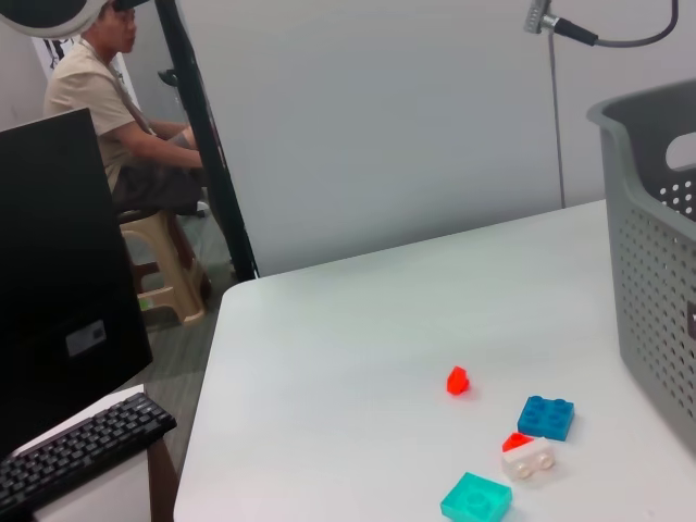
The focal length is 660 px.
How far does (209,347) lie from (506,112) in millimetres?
1672

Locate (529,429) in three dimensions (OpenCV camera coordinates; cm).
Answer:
(11.8, 11.1, 44.9)

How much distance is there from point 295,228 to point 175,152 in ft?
5.04

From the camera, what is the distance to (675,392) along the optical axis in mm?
397

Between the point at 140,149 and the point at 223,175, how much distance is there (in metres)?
1.12

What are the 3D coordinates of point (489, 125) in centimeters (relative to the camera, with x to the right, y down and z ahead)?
(15.8, -16.2, 77.0)

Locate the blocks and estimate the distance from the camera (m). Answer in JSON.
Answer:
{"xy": [547, 415], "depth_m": 0.452}

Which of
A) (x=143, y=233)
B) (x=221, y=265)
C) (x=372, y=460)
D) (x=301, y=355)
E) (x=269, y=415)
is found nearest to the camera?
(x=372, y=460)

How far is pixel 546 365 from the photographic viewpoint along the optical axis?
1.699 feet

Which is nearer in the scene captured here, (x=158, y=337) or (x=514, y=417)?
(x=514, y=417)

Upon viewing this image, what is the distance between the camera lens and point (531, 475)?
41.9cm

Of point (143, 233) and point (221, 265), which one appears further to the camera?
point (221, 265)

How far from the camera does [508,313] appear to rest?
1.976 ft

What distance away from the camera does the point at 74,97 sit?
2060 millimetres

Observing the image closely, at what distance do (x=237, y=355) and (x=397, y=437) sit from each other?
220mm

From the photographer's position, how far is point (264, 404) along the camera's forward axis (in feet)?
1.82

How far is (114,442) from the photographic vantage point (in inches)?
33.66

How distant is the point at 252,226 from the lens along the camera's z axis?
2.714ft
